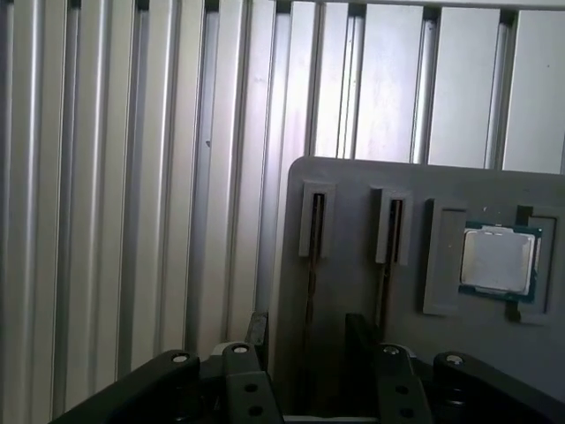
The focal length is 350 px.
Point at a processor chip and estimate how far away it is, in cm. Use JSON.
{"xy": [499, 264], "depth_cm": 16.8}
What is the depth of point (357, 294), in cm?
18.2
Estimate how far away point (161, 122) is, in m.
0.19
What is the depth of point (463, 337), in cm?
18.0
